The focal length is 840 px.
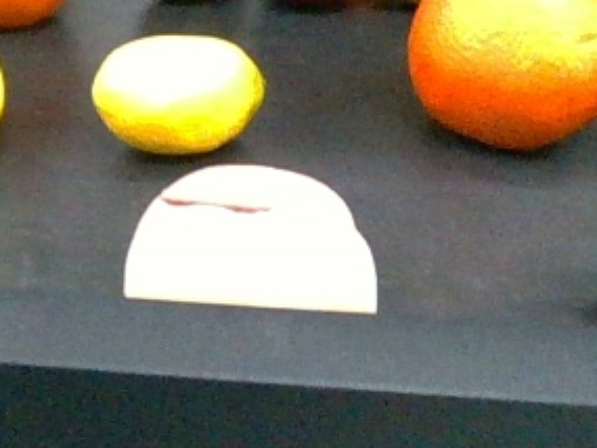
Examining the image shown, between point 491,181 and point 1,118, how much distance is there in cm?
24.2

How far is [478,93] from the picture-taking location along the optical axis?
38.6 centimetres

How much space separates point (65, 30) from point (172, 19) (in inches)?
2.76

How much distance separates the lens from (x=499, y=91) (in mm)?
381

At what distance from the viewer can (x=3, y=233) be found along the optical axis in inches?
13.11

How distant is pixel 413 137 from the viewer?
16.36 inches

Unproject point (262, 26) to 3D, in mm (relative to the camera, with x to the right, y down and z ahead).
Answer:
(-23, -128, 536)

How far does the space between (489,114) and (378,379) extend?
0.242m

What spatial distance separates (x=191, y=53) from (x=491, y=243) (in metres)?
0.156

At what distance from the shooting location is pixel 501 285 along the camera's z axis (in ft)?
1.060

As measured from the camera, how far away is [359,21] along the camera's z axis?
546 mm

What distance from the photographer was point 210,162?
38.8 cm

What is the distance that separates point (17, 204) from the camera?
350 mm

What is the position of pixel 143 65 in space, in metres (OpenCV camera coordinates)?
(-0.070, -0.072, 0.370)
